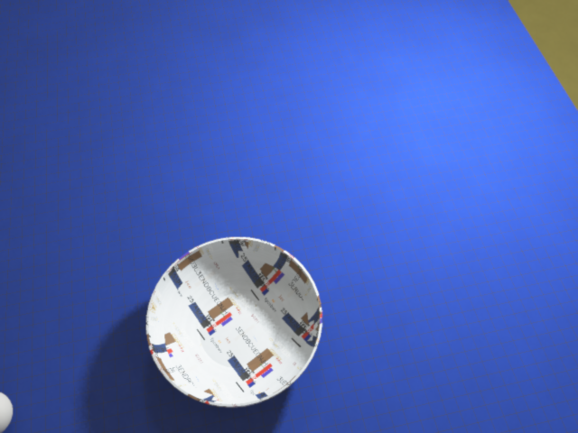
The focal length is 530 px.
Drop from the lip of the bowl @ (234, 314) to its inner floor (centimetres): 4.2
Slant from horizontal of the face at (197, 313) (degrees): 25
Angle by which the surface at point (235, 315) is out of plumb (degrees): 90
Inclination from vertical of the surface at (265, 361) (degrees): 66
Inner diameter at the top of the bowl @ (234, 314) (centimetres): 15.2
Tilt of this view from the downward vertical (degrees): 29
